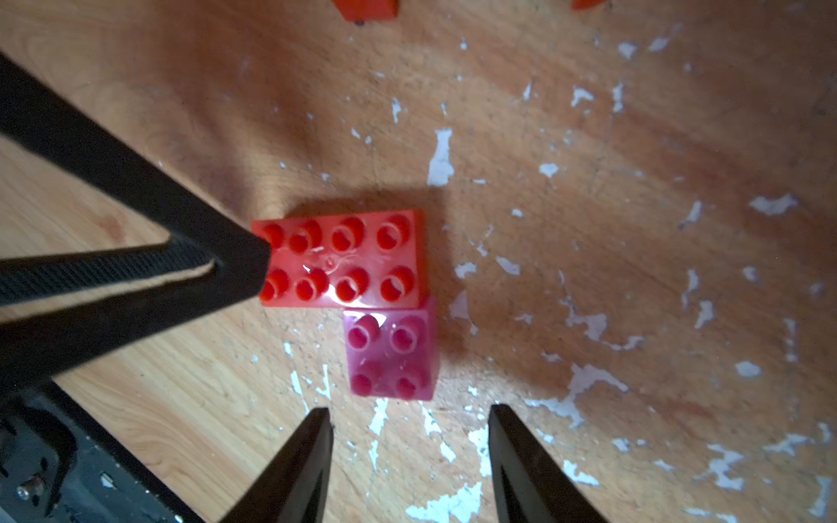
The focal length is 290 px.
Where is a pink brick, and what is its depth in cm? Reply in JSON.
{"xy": [392, 358], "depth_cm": 10.3}
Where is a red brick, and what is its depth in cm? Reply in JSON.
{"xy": [344, 260], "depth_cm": 10.4}
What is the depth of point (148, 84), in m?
0.14
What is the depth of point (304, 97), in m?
0.12
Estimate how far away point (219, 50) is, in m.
0.13
